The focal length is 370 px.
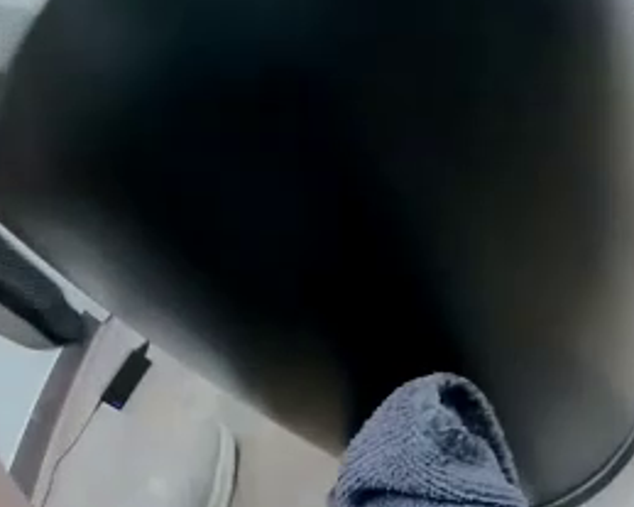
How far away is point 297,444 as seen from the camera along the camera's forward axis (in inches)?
12.57

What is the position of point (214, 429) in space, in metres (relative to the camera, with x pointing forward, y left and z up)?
(0.385, 0.120, -0.180)

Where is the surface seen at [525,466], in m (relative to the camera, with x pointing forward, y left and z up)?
(0.120, -0.084, -0.087)

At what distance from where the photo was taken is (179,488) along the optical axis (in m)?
0.311

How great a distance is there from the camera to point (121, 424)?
2.175 ft

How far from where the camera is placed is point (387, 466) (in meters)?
0.082

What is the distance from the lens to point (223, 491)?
32.5 cm

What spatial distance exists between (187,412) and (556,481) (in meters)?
0.499

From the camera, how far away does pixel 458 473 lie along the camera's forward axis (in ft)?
0.245

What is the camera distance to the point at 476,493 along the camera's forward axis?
2.82 inches

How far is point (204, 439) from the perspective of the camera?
374 millimetres

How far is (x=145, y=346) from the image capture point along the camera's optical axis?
76.3cm

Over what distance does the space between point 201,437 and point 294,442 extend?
11.9 centimetres

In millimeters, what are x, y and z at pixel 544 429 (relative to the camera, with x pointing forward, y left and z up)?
(111, -85, -64)
